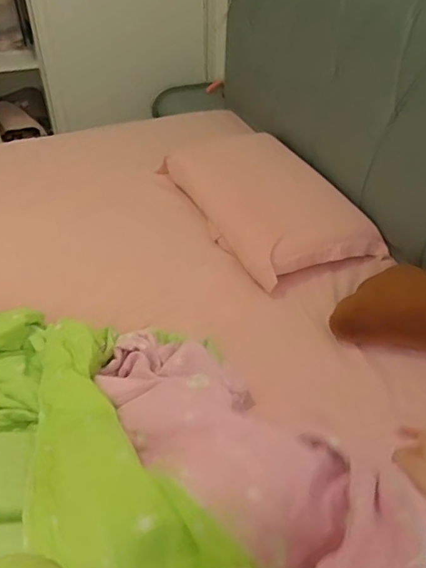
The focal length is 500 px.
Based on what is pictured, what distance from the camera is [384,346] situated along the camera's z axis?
118.4cm

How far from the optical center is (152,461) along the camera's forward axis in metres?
0.78

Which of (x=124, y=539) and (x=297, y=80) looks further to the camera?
(x=297, y=80)

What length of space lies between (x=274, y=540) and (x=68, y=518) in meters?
0.28

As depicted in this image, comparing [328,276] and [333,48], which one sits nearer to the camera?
[328,276]

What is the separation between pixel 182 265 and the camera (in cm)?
127.8

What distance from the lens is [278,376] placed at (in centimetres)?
113.2

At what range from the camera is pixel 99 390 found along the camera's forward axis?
93.9 centimetres

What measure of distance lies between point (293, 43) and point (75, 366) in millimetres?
1464

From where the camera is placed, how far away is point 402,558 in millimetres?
567

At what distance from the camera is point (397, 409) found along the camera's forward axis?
3.469 ft

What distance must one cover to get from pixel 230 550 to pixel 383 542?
0.19 meters

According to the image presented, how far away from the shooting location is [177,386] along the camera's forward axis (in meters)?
0.84

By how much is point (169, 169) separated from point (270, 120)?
61.2 centimetres

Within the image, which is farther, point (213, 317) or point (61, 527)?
point (213, 317)

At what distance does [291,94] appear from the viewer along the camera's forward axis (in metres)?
1.95

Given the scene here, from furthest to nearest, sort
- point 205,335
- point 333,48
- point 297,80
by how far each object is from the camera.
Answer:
1. point 297,80
2. point 333,48
3. point 205,335

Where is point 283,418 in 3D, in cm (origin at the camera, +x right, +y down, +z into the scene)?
(15.8, 30.0, 109.6)

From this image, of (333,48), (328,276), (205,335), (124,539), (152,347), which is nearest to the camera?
(124,539)

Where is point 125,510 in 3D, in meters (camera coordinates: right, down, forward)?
(-0.118, 0.305, 0.666)

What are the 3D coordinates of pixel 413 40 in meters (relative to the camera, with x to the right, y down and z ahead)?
(0.509, -0.615, 1.259)

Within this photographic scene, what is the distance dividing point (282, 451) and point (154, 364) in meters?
0.44

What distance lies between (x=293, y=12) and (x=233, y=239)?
96.1cm
